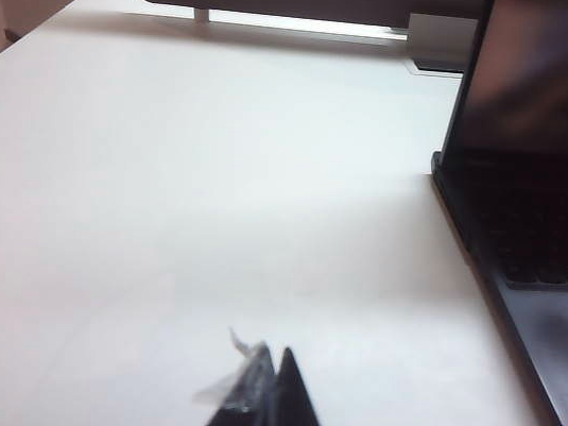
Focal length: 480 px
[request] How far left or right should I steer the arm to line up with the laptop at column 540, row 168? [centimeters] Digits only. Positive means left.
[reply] -19.3
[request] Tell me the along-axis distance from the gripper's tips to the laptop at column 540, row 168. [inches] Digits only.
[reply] 11.7
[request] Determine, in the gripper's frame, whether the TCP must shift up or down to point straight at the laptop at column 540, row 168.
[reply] down
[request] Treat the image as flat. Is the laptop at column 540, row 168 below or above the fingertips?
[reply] above
